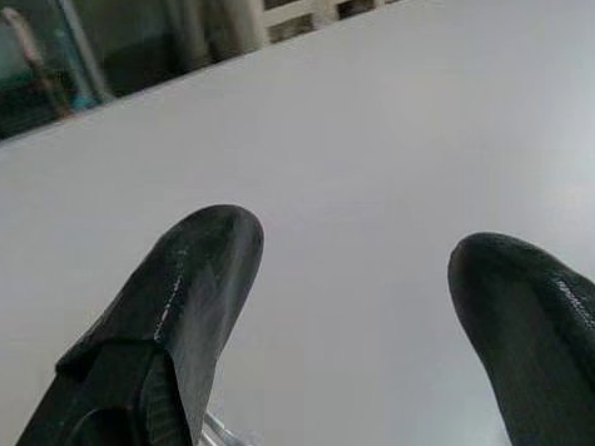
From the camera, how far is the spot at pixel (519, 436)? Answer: 8.1 centimetres
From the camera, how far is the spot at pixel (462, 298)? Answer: 10.2 centimetres
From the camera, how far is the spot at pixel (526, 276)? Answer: 7.7 centimetres
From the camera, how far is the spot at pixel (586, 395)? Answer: 6.1 centimetres
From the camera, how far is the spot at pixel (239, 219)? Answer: 10.0 centimetres
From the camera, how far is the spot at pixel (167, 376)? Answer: 6.5 centimetres
